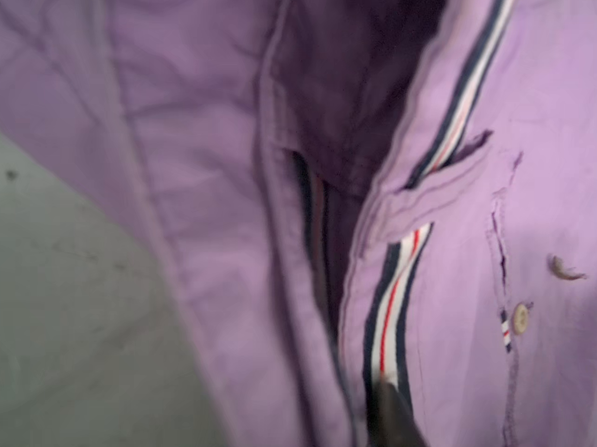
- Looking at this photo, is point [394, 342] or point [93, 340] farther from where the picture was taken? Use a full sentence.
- In this photo, of point [394, 342] and point [93, 340], the more distant one is point [394, 342].
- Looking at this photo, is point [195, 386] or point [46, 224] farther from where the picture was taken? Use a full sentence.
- In this photo, of point [195, 386] and point [46, 224], the more distant one is point [195, 386].
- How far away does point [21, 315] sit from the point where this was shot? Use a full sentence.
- Point [21, 315] appears at a camera distance of 0.063 metres.
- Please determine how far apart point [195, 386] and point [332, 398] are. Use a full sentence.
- The estimated distance from point [332, 398] to point [195, 386] is 0.036 metres.
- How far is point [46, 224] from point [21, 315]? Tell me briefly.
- Straight-line distance, point [46, 224] to point [21, 315]: 0.017 metres.
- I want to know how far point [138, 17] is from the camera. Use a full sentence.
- Point [138, 17] is at a depth of 0.057 metres.
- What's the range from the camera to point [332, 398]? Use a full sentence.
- The distance between the lens and point [332, 398] is 0.076 metres.
